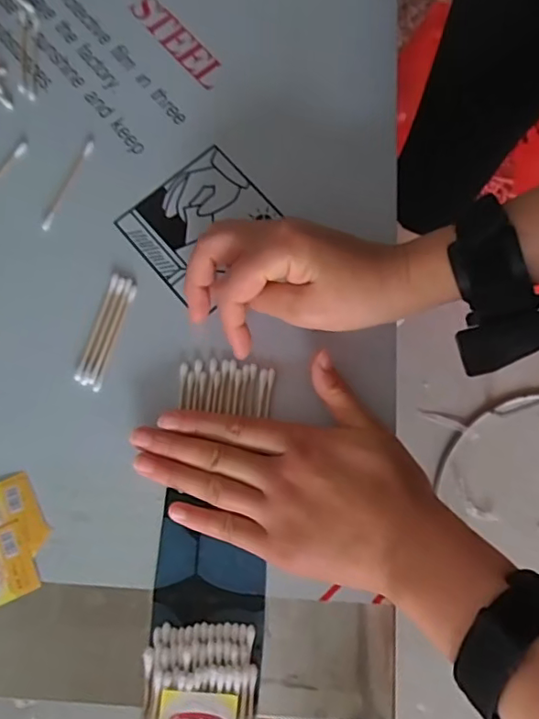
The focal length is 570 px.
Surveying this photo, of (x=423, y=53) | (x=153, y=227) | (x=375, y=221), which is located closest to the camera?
(x=153, y=227)

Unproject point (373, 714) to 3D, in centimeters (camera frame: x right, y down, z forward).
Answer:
(5.5, 18.8, 30.2)

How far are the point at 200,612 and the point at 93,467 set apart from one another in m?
0.10

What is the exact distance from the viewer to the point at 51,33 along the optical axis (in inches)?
16.49

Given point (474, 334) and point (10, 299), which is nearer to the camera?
point (474, 334)

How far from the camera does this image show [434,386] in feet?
2.64

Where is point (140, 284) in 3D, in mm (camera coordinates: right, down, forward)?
(-83, -48, 363)

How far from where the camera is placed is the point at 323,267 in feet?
0.98

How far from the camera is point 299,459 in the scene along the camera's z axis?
1.015 feet

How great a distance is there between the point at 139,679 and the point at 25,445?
14.5 centimetres

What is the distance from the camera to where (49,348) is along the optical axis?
1.161 ft

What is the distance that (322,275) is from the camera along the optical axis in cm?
29.9

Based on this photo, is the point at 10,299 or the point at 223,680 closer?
the point at 223,680

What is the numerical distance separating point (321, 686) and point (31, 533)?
0.595ft

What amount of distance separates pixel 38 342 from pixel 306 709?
26.1cm

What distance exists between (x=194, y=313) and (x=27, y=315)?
0.11 meters

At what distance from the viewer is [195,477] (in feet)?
1.04

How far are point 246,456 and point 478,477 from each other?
543 millimetres

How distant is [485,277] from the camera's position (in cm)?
30.0

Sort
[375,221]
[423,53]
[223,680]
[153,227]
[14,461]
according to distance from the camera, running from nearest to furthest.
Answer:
[223,680] < [14,461] < [153,227] < [375,221] < [423,53]

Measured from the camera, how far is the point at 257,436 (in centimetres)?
32.1

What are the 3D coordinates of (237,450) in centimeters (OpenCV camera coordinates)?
(-1.8, 5.2, 32.2)

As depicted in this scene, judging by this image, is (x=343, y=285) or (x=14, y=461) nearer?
(x=343, y=285)
